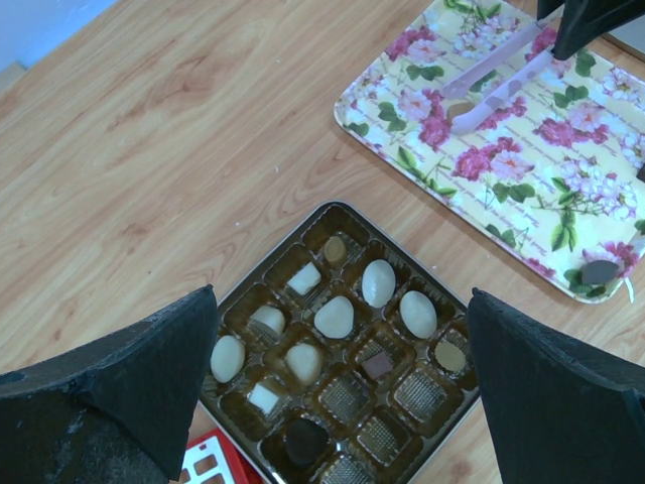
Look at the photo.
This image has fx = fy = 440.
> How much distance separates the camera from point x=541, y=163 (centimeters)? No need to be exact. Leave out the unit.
39
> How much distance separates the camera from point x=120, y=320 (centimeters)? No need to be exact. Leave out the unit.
40
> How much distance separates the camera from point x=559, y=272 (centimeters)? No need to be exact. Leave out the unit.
36
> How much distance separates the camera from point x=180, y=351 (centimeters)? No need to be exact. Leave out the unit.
12
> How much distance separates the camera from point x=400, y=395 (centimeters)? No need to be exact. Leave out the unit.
34
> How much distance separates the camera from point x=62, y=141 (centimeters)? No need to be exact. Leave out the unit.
46
